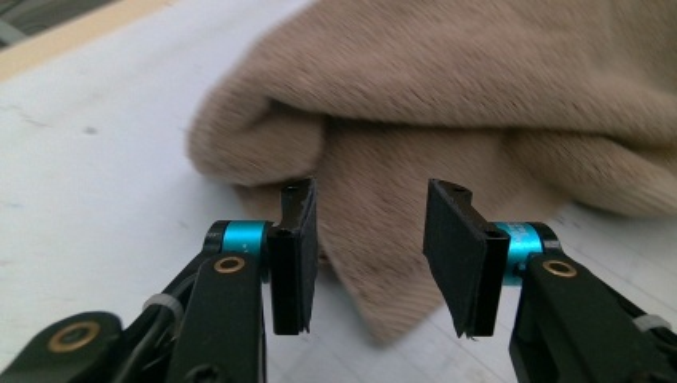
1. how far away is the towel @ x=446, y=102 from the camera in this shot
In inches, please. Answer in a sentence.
The camera sees the towel @ x=446, y=102 at a depth of 6.2 inches.
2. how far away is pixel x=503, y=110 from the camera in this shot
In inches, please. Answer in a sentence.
The camera sees pixel x=503, y=110 at a depth of 6.4 inches.
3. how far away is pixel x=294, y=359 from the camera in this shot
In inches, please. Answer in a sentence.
The camera sees pixel x=294, y=359 at a depth of 5.7 inches.
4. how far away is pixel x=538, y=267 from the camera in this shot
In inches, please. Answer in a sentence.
The camera sees pixel x=538, y=267 at a depth of 2.8 inches.
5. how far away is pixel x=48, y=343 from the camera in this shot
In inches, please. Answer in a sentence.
The camera sees pixel x=48, y=343 at a depth of 2.2 inches.
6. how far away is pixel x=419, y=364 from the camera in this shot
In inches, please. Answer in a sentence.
The camera sees pixel x=419, y=364 at a depth of 5.7 inches.
